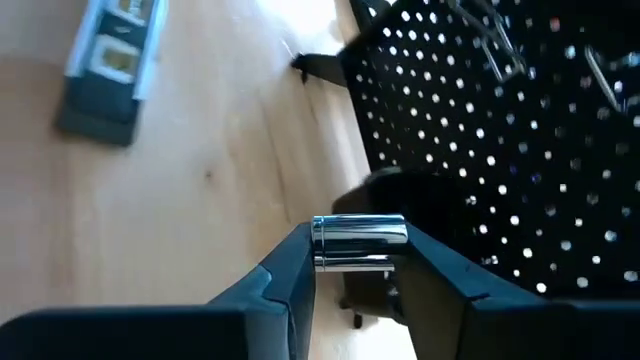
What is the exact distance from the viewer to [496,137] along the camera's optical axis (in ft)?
0.86

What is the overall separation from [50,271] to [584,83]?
0.34m

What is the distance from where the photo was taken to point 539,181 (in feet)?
0.78

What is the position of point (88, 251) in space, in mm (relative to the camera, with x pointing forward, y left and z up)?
(171, 127, -38)

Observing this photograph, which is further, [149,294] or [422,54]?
[422,54]

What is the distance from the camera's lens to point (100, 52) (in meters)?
0.20

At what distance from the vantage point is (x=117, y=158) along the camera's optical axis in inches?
7.81

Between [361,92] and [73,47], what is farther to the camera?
[361,92]

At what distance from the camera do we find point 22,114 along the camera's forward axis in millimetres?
174

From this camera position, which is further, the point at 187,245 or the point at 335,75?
the point at 335,75

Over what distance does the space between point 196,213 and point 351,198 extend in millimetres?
106

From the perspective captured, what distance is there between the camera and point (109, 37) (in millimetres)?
208

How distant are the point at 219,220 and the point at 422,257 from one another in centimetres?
18.3

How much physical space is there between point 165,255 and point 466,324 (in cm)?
18.7

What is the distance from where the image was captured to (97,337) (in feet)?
0.12

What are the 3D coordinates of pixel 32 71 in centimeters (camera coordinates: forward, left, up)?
(18.4, 16.9, 6.3)

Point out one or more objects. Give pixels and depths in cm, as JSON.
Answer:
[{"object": "peg board", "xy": [500, 150], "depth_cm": 26.1}, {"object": "shiny metal socket", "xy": [359, 243], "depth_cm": 9.4}]

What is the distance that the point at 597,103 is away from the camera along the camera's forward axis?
0.21 m
